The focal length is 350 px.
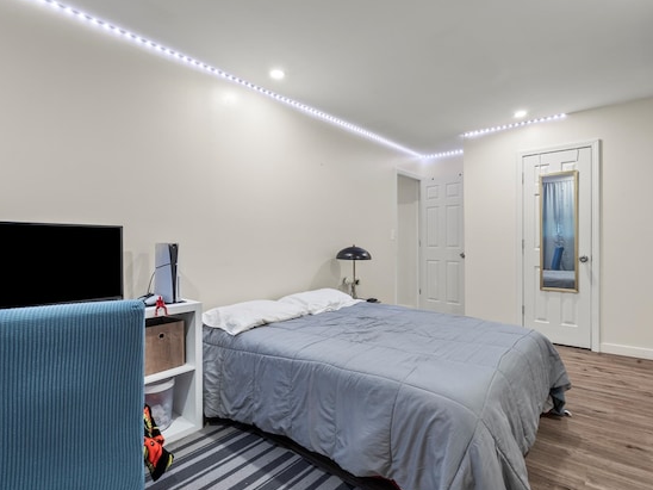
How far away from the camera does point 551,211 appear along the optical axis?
3.93m

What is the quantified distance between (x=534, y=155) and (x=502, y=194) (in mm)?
544

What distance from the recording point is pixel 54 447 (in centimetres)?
88

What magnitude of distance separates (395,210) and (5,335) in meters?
4.42

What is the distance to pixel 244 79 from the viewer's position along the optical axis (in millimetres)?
2911

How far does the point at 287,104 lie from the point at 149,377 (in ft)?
8.46

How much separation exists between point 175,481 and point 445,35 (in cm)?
302

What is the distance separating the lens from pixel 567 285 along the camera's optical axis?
12.6 feet

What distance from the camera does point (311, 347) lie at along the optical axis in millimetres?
1951

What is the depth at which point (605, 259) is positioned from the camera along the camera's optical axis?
11.9 feet

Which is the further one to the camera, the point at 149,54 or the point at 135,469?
the point at 149,54

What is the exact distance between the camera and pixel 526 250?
4.09 meters

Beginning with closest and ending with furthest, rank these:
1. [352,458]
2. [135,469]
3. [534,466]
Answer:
[135,469] < [352,458] < [534,466]

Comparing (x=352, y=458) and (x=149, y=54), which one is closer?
(x=352, y=458)

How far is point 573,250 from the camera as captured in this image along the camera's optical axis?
3806mm

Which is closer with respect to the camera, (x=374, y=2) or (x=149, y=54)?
(x=374, y=2)

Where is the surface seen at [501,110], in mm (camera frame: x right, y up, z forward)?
(1822, 1405, 3638)

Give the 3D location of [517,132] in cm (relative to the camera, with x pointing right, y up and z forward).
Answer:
(227, 133, 414)

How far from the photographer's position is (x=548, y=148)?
391cm

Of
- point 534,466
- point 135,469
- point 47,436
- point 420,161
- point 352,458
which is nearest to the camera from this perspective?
point 47,436

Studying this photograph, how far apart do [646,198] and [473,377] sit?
3.32 meters

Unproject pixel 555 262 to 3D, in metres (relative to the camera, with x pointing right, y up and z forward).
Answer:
(2.57, -0.20, 3.91)

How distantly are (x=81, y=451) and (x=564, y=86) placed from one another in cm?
401
